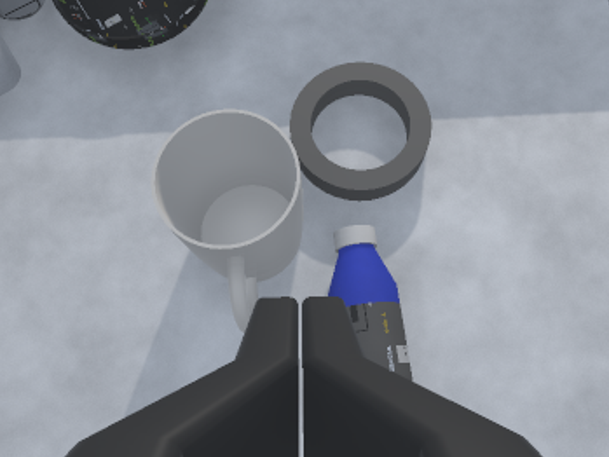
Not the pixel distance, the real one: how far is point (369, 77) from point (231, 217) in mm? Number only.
153

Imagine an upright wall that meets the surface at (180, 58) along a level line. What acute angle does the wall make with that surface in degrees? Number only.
90

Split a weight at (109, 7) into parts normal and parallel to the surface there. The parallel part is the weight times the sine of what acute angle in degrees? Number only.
0

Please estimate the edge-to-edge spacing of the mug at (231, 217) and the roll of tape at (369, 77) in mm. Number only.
20

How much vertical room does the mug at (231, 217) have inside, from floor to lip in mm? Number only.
113

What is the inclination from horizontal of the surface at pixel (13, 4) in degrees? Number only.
0

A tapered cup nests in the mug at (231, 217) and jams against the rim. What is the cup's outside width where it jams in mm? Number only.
84

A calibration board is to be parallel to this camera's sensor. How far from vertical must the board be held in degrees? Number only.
73

